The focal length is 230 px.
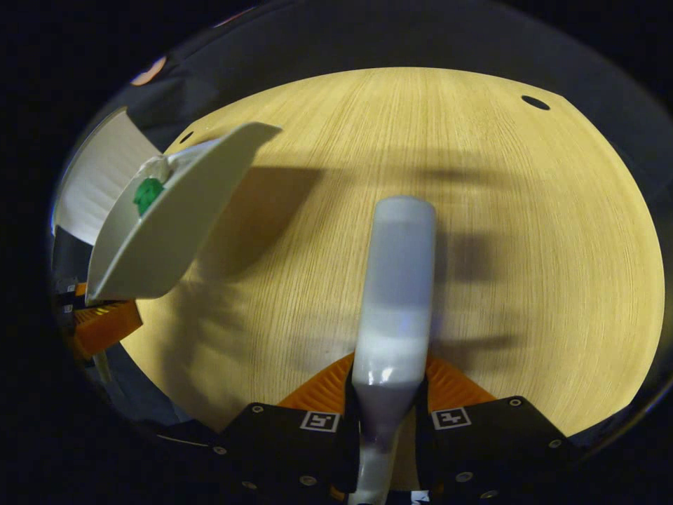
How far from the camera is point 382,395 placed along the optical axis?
8.9 centimetres

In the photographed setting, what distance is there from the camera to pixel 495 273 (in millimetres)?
128

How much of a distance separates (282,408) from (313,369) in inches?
3.06

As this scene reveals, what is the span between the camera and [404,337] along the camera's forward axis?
3.82 inches

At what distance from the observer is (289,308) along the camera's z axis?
166mm

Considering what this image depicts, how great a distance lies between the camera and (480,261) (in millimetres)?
135

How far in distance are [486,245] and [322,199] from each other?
0.462 feet

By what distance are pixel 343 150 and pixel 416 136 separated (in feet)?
0.253

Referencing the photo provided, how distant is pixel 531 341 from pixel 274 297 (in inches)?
7.96

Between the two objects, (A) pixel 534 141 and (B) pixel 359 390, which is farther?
(A) pixel 534 141

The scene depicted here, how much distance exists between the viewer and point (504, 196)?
0.143m

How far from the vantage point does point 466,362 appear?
0.114 m

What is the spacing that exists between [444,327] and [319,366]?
9.4 cm

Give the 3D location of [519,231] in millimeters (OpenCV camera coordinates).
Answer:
(140, -21, 131)

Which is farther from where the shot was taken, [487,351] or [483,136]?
[483,136]

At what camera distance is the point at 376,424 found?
88 mm

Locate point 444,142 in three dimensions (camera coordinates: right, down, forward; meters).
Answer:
(0.100, -0.125, 0.177)

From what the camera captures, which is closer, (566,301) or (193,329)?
(566,301)

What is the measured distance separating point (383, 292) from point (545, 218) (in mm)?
163

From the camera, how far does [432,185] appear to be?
0.544ft

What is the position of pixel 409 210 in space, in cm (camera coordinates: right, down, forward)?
(4.0, -2.6, 11.6)
